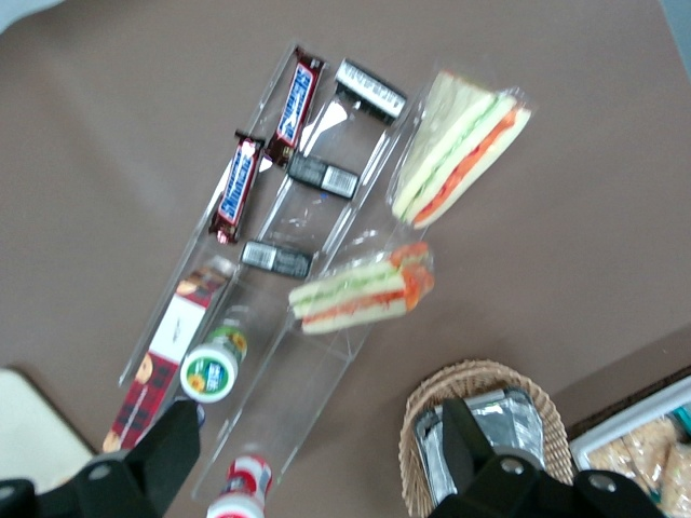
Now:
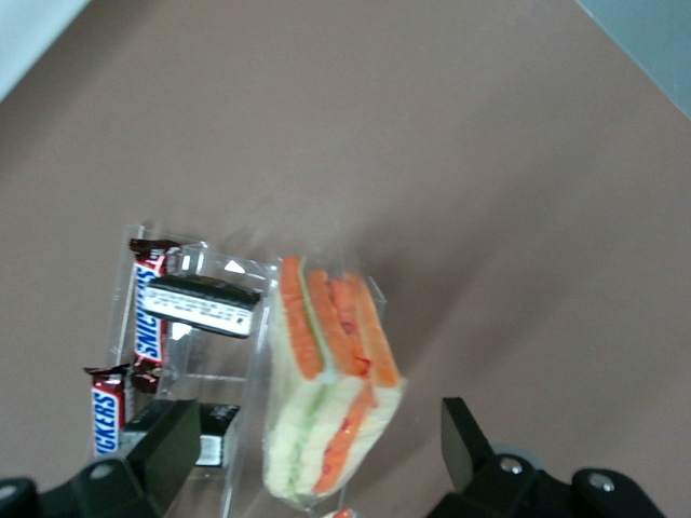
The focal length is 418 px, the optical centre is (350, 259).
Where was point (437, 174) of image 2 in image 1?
[519, 76]
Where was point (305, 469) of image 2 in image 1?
[432, 184]
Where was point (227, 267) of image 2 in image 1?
hidden
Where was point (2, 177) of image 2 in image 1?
out of view
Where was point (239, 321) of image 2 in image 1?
[395, 104]
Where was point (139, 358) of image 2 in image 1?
[277, 137]
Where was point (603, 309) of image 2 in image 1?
[598, 208]
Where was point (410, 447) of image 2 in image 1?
[438, 268]
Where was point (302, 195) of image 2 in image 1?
[420, 61]
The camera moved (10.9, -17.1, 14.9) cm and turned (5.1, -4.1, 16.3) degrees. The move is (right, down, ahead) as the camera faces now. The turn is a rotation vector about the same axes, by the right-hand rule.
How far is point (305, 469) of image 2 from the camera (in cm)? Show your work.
Match in image 1: (432, 184)
Lens distortion: small
With the camera's turn undone = (432, 184) rotated by (-5.1, 4.1, -16.3) degrees = (442, 196)
Shift in y = 196 - 469 = -273 px
Pixels from centre = 196 - 259 = -63 px
Depth = (focal length * move down - pixels from centre * move ahead) / shift = (418 * (-17.1) - (-63) * 14.9) / (-273) = (-7147.8 - (-938.7)) / (-273) = -6209.1 / (-273) = 22.7 cm
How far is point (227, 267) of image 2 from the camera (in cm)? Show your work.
Match in image 1: hidden, so can't triangulate
Depth by eye ≈ 41.6 cm
